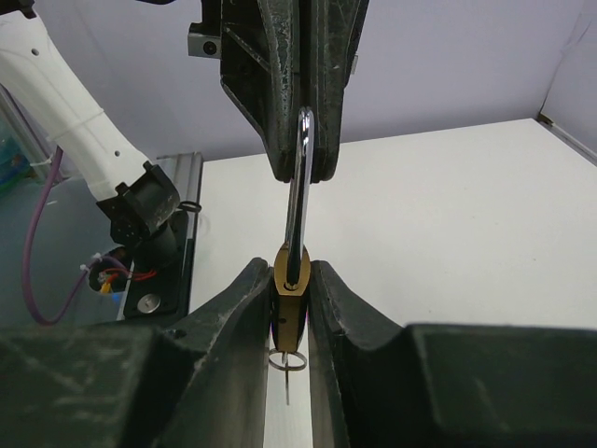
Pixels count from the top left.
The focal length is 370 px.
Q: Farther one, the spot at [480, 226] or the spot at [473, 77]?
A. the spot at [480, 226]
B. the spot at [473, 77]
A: B.
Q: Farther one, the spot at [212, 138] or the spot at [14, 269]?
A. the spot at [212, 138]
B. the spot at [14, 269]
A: A.
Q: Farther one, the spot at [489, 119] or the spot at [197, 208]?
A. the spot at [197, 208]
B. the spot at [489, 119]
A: B.
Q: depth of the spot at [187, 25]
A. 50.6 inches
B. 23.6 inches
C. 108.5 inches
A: B.
